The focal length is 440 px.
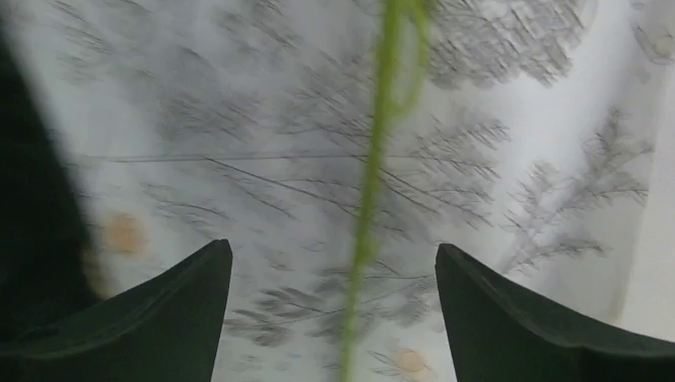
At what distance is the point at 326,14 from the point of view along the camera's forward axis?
143 millimetres

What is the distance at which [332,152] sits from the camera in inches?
6.17

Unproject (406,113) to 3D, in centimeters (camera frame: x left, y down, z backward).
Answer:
(-2.3, -2.6, -14.6)

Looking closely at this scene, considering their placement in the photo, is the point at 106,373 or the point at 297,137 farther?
the point at 297,137

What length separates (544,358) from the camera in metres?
0.072

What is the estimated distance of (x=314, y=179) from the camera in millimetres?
161

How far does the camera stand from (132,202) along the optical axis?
184 millimetres

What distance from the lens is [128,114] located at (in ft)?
0.565

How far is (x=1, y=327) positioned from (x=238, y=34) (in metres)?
0.168

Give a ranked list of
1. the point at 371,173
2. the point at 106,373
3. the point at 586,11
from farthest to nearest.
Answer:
the point at 371,173 > the point at 586,11 > the point at 106,373

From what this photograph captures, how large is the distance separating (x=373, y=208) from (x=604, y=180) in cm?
7.6

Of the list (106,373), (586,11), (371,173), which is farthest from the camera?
(371,173)

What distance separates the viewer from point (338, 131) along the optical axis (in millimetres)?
154

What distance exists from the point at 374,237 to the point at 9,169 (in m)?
0.151

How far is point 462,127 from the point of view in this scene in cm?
14.3

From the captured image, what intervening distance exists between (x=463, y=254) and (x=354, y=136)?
0.054 m

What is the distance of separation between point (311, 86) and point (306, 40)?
0.049 ft

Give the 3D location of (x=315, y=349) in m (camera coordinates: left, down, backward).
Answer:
(0.009, 0.068, -0.185)

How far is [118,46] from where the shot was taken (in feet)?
0.540

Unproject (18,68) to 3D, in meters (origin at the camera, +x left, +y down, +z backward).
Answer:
(0.129, -0.050, -0.176)

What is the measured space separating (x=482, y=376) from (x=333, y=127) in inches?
3.60

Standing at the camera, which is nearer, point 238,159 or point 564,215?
point 564,215
